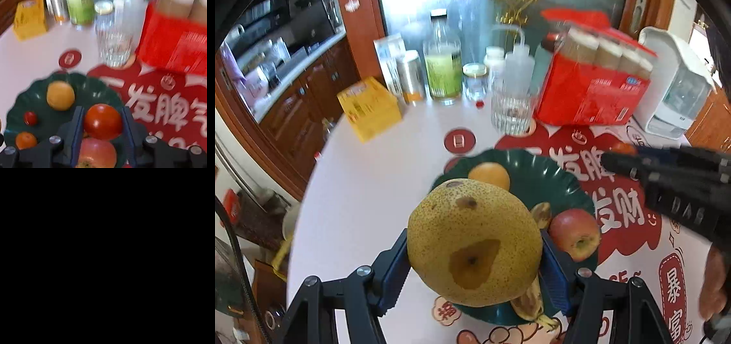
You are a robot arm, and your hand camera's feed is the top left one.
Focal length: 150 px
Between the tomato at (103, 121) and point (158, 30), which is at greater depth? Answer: Point (158, 30)
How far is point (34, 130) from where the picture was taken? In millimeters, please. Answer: Roughly 268 millimeters
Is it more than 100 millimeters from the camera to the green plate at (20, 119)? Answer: Yes
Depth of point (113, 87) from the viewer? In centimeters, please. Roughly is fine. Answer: Roughly 32 centimeters
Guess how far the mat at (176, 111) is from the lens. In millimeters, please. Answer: Roughly 289 millimeters
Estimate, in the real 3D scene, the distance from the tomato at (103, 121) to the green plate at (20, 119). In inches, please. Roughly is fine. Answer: Roughly 9 inches
